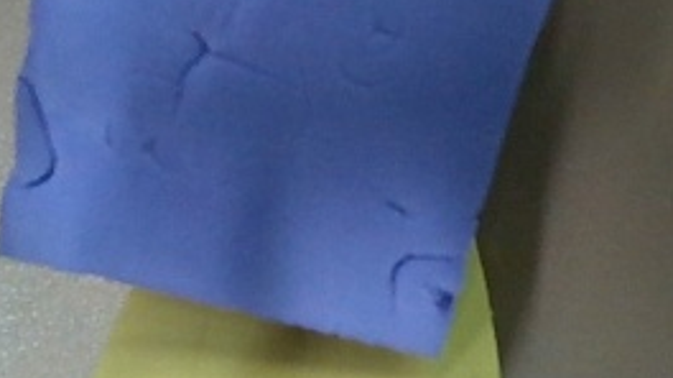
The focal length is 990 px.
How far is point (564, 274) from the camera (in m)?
0.20
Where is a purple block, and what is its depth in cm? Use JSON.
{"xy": [289, 19], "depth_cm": 11.6}
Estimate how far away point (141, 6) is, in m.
0.12
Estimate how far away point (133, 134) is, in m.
0.12
